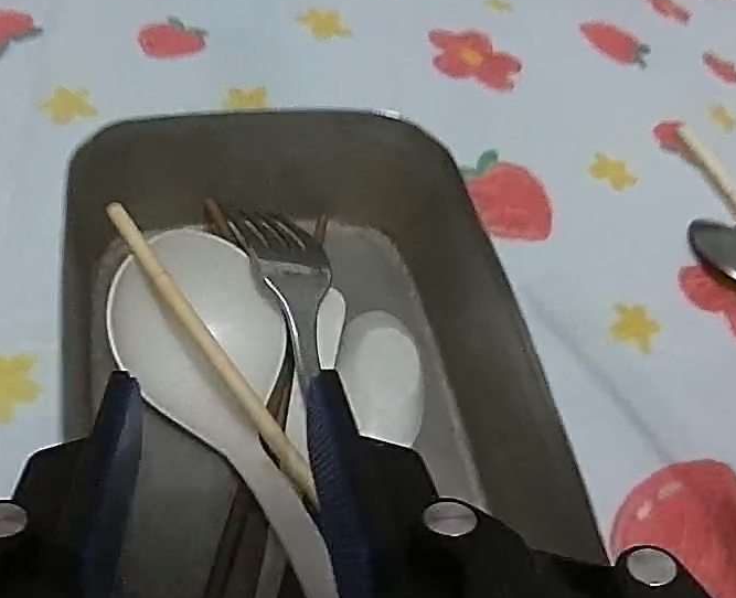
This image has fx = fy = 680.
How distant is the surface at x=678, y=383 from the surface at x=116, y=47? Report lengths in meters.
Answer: 0.298 meters
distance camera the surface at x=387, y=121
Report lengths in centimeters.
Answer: 22.1 centimeters
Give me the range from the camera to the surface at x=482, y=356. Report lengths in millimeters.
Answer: 207 millimeters
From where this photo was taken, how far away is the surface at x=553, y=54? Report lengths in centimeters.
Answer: 37.7 centimeters
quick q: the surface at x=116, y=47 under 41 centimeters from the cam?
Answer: Yes
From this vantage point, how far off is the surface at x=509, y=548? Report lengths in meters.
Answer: 0.080 meters
